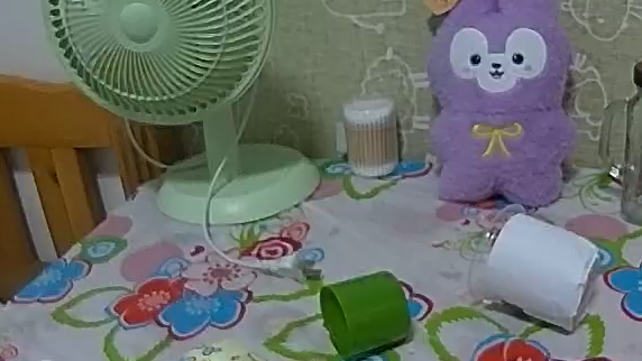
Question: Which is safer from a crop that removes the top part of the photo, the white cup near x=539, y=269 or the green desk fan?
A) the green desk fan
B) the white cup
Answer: B

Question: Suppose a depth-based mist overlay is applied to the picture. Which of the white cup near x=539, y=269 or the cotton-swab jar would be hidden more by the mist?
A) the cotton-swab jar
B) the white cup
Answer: A

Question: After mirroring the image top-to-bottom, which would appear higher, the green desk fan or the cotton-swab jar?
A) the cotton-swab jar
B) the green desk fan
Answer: A

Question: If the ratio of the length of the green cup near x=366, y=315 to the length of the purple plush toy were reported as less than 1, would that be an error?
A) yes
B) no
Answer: B

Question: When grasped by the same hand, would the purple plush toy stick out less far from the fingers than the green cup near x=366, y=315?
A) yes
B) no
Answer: B

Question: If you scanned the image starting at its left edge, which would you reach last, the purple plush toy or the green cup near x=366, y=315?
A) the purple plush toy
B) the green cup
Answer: A

